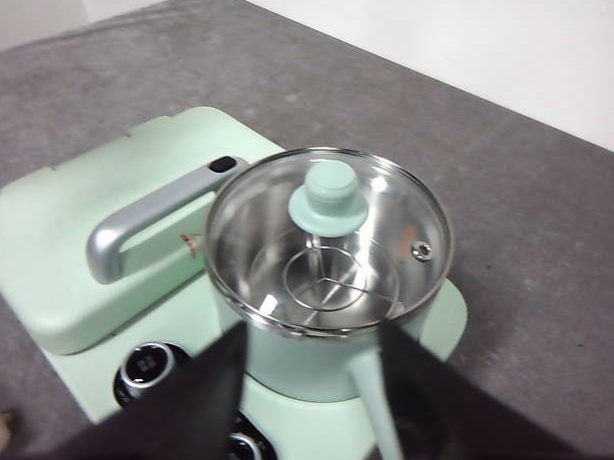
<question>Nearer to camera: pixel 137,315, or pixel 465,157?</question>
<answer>pixel 137,315</answer>
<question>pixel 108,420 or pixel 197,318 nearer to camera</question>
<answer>pixel 108,420</answer>
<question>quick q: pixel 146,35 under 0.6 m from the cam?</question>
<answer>no</answer>
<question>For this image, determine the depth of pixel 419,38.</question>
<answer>approximately 0.70 m</answer>
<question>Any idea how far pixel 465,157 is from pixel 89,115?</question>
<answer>approximately 0.50 m</answer>
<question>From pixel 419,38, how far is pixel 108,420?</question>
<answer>approximately 0.73 m</answer>
